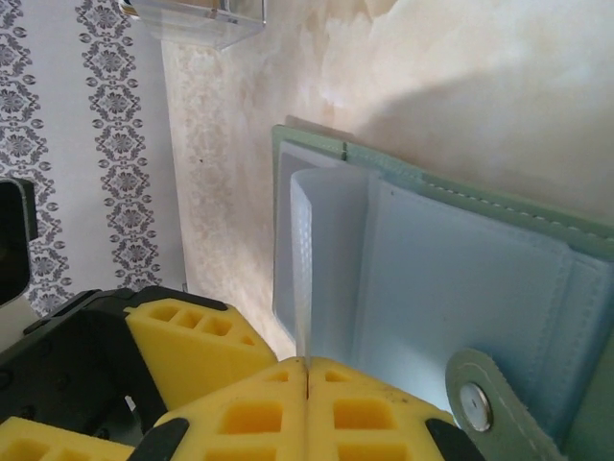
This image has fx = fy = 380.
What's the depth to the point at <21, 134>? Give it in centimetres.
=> About 52.6cm.
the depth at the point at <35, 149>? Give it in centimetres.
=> About 53.6cm.
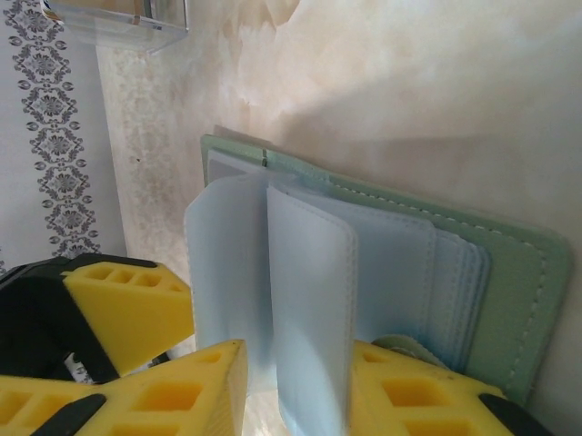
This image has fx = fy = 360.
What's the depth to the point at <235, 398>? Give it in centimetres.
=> About 7.8cm.
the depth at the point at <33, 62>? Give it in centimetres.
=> About 52.5cm.
